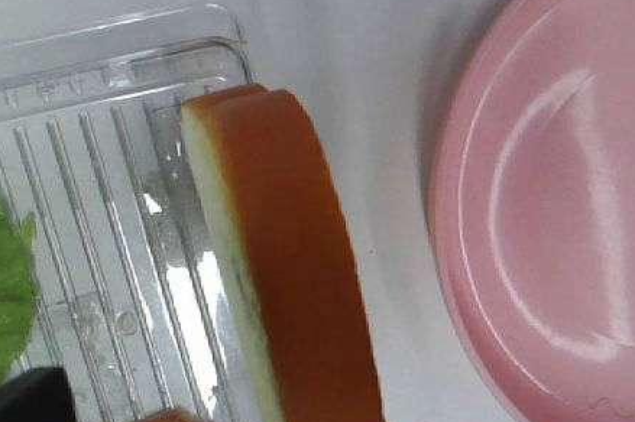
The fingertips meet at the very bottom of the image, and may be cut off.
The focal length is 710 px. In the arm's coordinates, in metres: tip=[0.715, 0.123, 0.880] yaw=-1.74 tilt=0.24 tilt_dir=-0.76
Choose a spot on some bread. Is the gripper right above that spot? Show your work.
Bread: at (281, 242)
Where the gripper would land: (354, 390)
Gap right in the image ~ -0.014 m
Gap up in the image ~ 0.027 m
Image right, in the arm's axes = (cos(yaw), sin(yaw)) = (cos(-1.74), sin(-1.74)) = (-0.168, -0.986)
Image up, in the arm's axes = (-sin(yaw), cos(yaw)) = (0.986, -0.168)
Move = gap right * image right + gap up * image up = -0.014 * (-0.168, -0.986) + 0.027 * (0.986, -0.168) = (0.029, 0.009) m
Target = tip + move = (0.715, 0.123) + (0.029, 0.009) = (0.744, 0.132) m
Length of the move = sqrt(0.029**2 + 0.009**2) = 0.030 m
Lined up (within 0.02 m)? 0.030 >= 0.02, so no
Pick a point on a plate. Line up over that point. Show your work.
Plate: at (628, 198)
Where the gripper would land: (354, 390)
Gap right in the image ~ 0.127 m
Gap up in the image ~ 0.020 m
Image right, in the arm's axes = (cos(yaw), sin(yaw)) = (cos(-1.74), sin(-1.74)) = (-0.168, -0.986)
Image up, in the arm's axes = (-sin(yaw), cos(yaw)) = (0.986, -0.168)
Move = gap right * image right + gap up * image up = 0.127 * (-0.168, -0.986) + 0.020 * (0.986, -0.168) = (-0.002, -0.129) m
Target = tip + move = (0.715, 0.123) + (-0.002, -0.129) = (0.713, -0.006) m
Length of the move = sqrt((-0.002)**2 + (-0.129)**2) = 0.129 m
Already lined up (within 0.02 m)? 0.129 >= 0.02, so no
